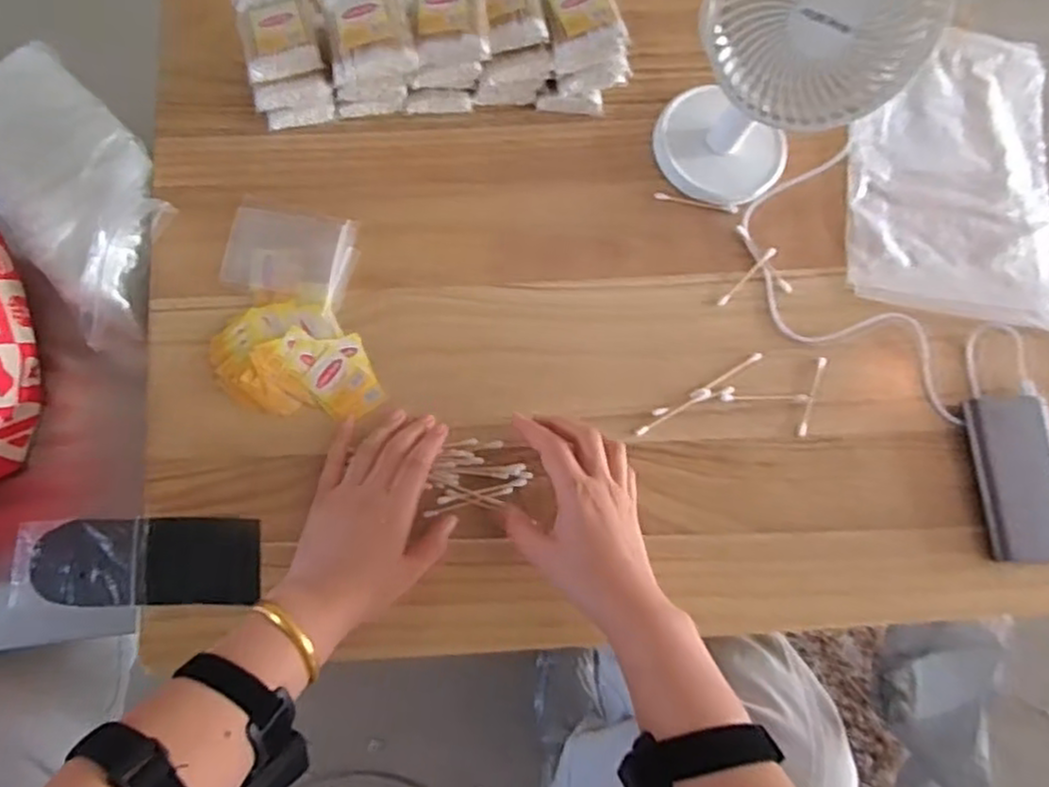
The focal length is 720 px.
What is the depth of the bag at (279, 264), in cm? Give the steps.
Edge pixels: (225, 247), (352, 267)
Actual span ≈ 10.8 cm
Span in the image = √((352 - 225)² + (267 - 247)²) = 129 px
Depth = focal length · actual span / span in the image = 720 · 10.8 / 129 = 60.3 cm
